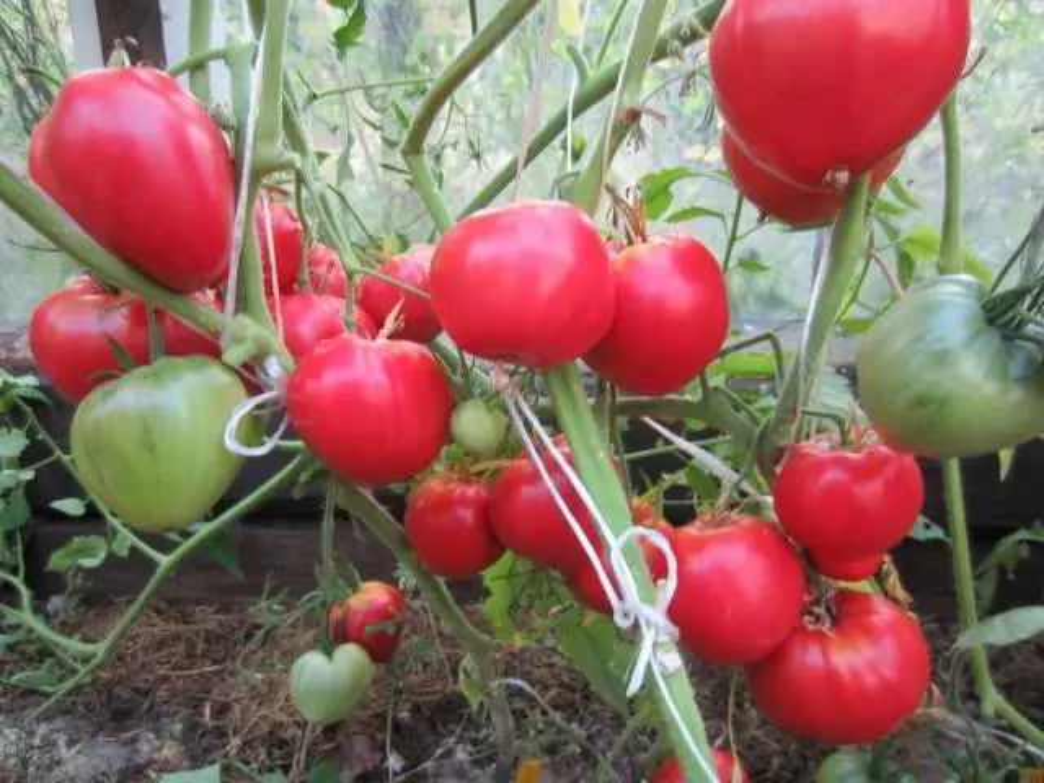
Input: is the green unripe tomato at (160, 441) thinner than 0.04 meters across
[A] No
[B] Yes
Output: A
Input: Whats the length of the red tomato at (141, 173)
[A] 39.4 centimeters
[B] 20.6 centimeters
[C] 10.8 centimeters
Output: C
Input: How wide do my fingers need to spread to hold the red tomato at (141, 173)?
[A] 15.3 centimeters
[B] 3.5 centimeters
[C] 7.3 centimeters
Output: C
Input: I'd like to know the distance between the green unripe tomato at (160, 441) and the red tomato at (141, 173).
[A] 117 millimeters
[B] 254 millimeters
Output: A
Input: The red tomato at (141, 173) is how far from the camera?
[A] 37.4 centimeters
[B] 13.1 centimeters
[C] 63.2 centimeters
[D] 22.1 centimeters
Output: C
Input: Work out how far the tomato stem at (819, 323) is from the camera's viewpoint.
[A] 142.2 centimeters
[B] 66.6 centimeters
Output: B
